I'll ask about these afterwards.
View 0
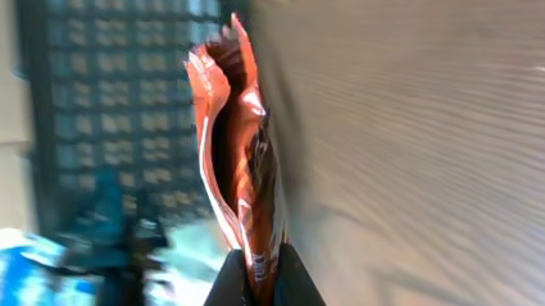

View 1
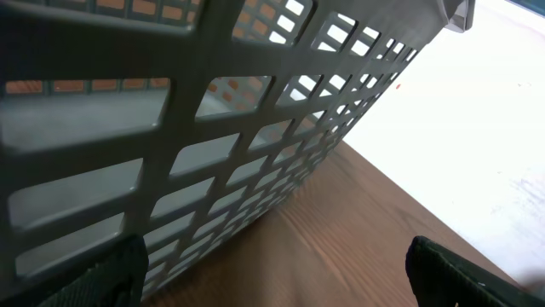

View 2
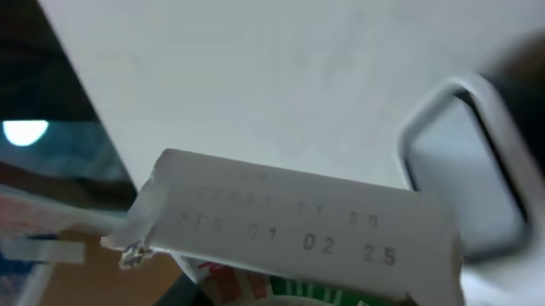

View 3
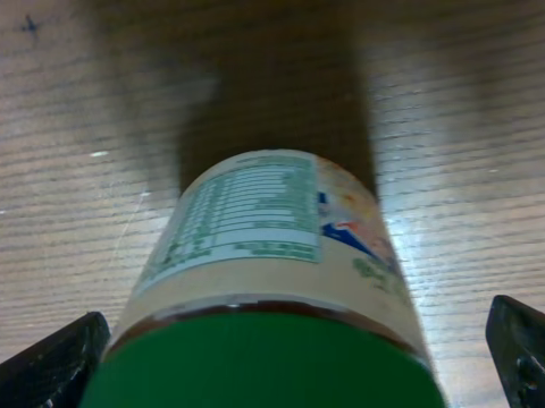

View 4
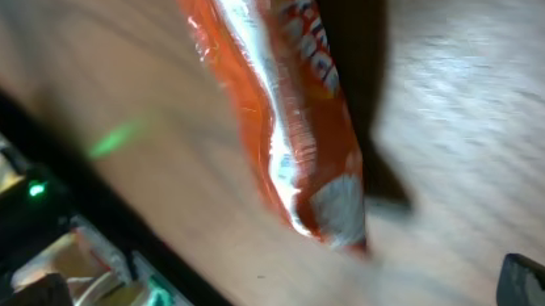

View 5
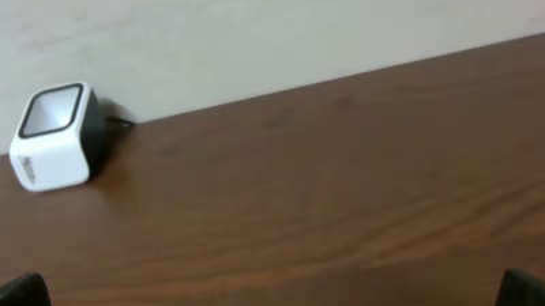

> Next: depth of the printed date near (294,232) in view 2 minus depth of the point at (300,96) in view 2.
Estimated -204 millimetres.
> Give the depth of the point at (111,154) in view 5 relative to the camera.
Looks like 586 millimetres.
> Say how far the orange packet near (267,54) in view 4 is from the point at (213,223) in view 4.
I'd say 164 millimetres.
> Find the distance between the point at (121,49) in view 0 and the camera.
About 484 millimetres.
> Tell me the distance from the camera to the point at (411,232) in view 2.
The camera is 69 millimetres from the point at (411,232) in view 2.
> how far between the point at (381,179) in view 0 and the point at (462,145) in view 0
That's roughly 83 millimetres.
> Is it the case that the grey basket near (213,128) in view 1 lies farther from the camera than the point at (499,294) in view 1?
yes
